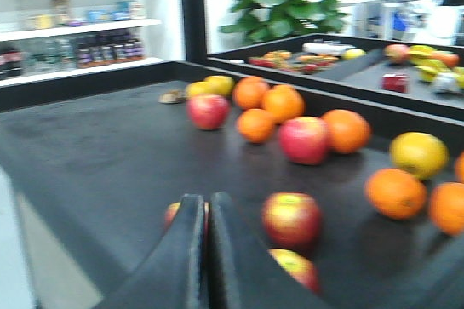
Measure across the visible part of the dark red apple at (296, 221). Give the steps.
Actual span ≈ 7.5 cm
Edge pixels: (261, 214), (321, 226)
Apparent span = √((321 − 261)² + (226 − 214)²) = 61 px
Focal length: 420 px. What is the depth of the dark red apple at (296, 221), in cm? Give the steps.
Distance from the camera = focal length × actual span / apparent span = 420 × 7.5 / 61 = 51.6 cm
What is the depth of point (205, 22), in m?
1.479
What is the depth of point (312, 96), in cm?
107.7
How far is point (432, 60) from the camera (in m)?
1.371
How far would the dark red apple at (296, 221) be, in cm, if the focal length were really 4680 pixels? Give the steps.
Distance from the camera = focal length × actual span / apparent span = 4680 × 7.5 / 61 = 575.4 cm
